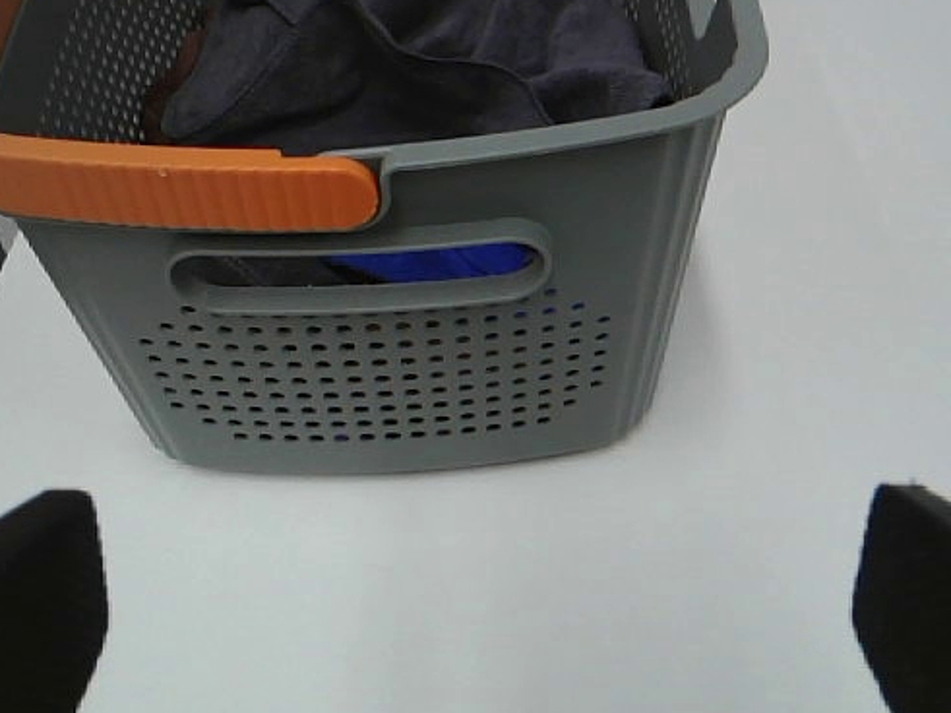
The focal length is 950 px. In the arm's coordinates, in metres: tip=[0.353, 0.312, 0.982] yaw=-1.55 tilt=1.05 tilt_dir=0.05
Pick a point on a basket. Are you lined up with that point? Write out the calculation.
Basket: at (429, 367)
Going straight down, the gripper lands: below the image
Gap right in the image ≈ -0.024 m
Gap up in the image ≈ 0.154 m
Image right, in the arm's axes = (cos(yaw), sin(yaw)) = (cos(-1.55), sin(-1.55)) = (0.021, -1.000)
Image up, in the arm's axes = (-sin(yaw), cos(yaw)) = (1.000, 0.021)
Move = gap right × image right + gap up × image up = -0.024 × (0.021, -1.000) + 0.154 × (1.000, 0.021) = (0.153, 0.027) m
Target = tip + move = (0.353, 0.312) + (0.153, 0.027) = (0.506, 0.339) m
Distance to move = √(0.153² + 0.027²) = 0.155 m
Lined up (within 0.02 m)? 0.155 ≥ 0.02, so no
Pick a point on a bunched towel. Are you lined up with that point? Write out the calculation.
Bunched towel: at (448, 16)
Going straight down, the gripper lands: below the image
Gap right in the image ≈ -0.022 m
Gap up in the image ≈ 0.393 m
Image right, in the arm's axes = (cos(yaw), sin(yaw)) = (cos(-1.55), sin(-1.55)) = (0.021, -1.000)
Image up, in the arm's axes = (-sin(yaw), cos(yaw)) = (1.000, 0.021)
Move = gap right × image right + gap up × image up = -0.022 × (0.021, -1.000) + 0.393 × (1.000, 0.021) = (0.393, 0.030) m
Target = tip + move = (0.353, 0.312) + (0.393, 0.030) = (0.746, 0.342) m
Distance to move = √(0.393² + 0.030²) = 0.394 m
Lined up (within 0.02 m)? 0.394 ≥ 0.02, so no
